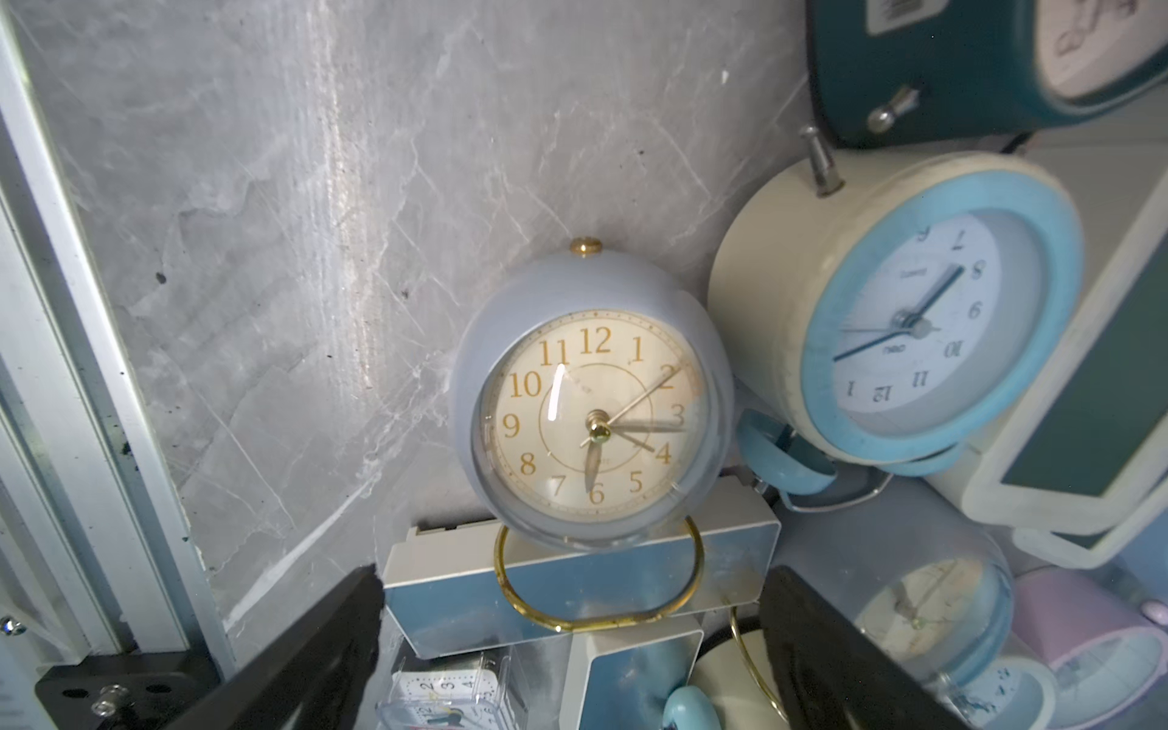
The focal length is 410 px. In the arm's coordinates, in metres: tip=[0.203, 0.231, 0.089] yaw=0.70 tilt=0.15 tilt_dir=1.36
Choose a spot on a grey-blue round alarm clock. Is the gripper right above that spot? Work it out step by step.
Grey-blue round alarm clock: at (594, 418)
Spot straight below the gripper: (561, 486)
Gap right in the image ≈ 0.010 m
Gap up in the image ≈ 0.023 m
Image right, in the arm's axes = (cos(yaw), sin(yaw)) = (cos(0.70), sin(0.70)) = (0.765, 0.644)
Image up, in the arm's axes = (-sin(yaw), cos(yaw)) = (-0.644, 0.765)
Move = gap right × image right + gap up × image up = 0.010 × (0.765, 0.644) + 0.023 × (-0.644, 0.765) = (-0.007, 0.024) m
New position = tip + move = (0.203, 0.231) + (-0.007, 0.024) = (0.196, 0.255) m
Distance to move = √((-0.007)² + 0.024²) = 0.025 m
Lined up (within 0.02 m)? 0.025 ≥ 0.02, so no
